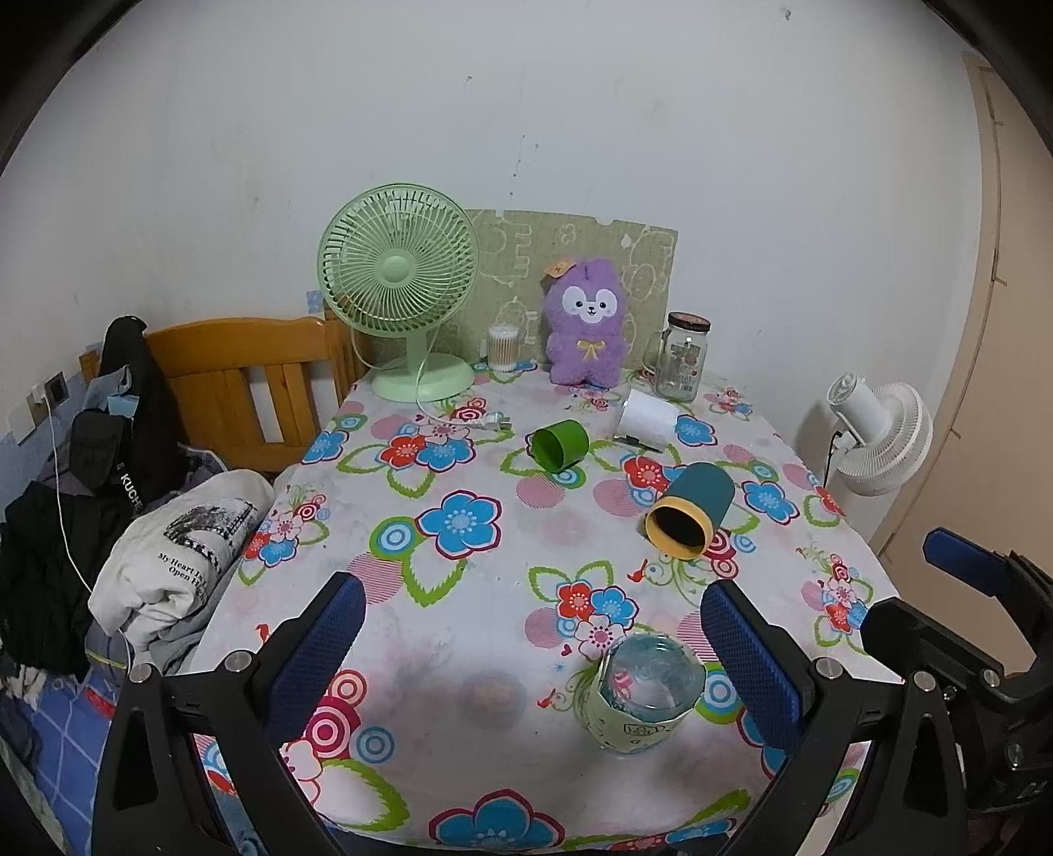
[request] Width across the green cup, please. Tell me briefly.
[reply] Roughly 7.1 cm.
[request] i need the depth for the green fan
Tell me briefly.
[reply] 44.0 cm.
